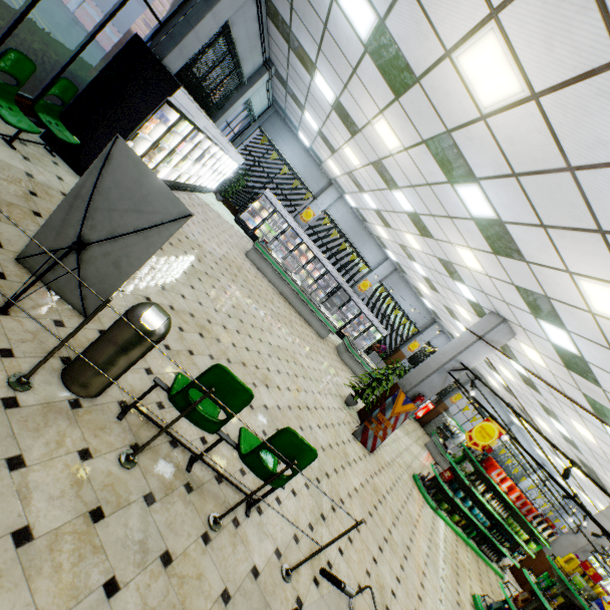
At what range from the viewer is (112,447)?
2.67 metres

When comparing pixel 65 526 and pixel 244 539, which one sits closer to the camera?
pixel 65 526

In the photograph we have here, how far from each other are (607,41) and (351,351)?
1225 cm

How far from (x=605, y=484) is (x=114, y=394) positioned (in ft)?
56.6

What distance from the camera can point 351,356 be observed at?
46.3 ft

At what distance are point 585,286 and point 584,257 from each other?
0.69 m

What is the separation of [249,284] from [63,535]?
815 cm

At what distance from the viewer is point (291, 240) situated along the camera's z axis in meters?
17.0

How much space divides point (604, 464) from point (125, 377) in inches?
565

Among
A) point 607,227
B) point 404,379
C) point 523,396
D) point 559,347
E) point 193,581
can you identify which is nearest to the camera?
point 193,581

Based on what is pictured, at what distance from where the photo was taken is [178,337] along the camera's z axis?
181 inches

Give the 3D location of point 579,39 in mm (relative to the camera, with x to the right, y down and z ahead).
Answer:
(2212, -2140, 2553)

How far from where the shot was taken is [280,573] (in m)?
3.22

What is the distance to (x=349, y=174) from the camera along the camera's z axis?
12109 millimetres

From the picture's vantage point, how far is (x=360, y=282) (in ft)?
59.9

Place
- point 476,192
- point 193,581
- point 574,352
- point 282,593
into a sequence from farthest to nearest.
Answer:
point 574,352 → point 476,192 → point 282,593 → point 193,581

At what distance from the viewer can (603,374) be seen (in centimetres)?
620

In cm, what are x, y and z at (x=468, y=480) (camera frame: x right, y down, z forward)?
(494, 530, 971)

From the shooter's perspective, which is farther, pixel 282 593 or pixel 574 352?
pixel 574 352

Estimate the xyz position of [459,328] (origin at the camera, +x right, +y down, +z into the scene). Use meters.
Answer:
(7.32, 1.12, 15.19)

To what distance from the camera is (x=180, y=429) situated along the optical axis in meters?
3.42

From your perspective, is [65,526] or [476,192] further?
[476,192]

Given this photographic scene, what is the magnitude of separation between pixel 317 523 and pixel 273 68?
12.6 meters
